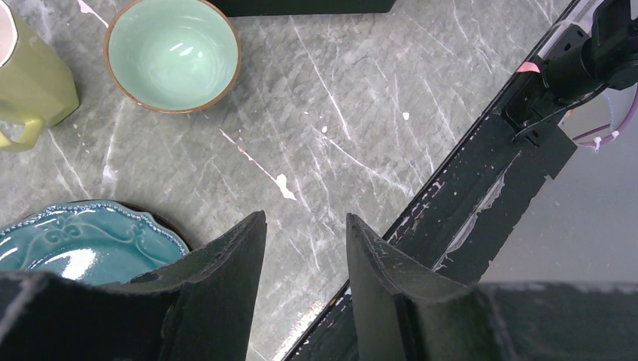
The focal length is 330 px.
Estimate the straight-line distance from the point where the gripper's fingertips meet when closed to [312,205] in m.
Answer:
0.217

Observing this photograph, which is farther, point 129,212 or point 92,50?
point 92,50

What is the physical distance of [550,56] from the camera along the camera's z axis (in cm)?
45.6

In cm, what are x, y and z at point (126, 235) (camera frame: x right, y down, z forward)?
(-17.3, 4.8, 29.1)

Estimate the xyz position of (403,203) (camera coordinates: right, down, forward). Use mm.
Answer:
(102, 25, 386)

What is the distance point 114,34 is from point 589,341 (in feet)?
1.209

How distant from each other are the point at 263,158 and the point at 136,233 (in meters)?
0.146

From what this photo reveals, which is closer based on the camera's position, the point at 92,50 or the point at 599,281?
the point at 92,50

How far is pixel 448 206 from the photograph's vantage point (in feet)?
1.296

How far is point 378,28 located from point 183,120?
0.269 meters

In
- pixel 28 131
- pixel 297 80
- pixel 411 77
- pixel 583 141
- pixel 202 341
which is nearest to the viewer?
pixel 202 341

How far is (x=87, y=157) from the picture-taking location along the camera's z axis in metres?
0.331

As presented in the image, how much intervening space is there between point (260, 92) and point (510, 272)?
1.218ft

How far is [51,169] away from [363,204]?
32.8 centimetres

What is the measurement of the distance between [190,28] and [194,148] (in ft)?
0.400

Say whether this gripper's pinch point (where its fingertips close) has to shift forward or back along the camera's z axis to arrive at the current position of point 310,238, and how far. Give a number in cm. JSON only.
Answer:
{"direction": "forward", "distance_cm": 21.1}

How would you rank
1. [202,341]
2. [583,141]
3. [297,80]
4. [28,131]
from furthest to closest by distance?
[583,141] → [297,80] → [28,131] → [202,341]

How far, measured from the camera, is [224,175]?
1.159 ft

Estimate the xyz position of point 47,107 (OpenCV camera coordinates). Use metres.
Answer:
(-0.242, -0.067, 0.287)

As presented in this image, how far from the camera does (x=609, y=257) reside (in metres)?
0.426

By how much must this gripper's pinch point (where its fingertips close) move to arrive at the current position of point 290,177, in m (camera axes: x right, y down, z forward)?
(-0.025, -0.024, 0.217)

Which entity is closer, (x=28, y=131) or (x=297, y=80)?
(x=28, y=131)

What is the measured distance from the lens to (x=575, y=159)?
43.9 cm

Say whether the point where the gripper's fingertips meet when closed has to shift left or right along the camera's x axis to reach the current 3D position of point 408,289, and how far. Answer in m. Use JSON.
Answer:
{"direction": "right", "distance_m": 0.025}

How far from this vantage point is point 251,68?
0.379 meters

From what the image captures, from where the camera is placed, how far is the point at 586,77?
383mm

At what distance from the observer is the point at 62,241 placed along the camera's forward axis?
0.928ft
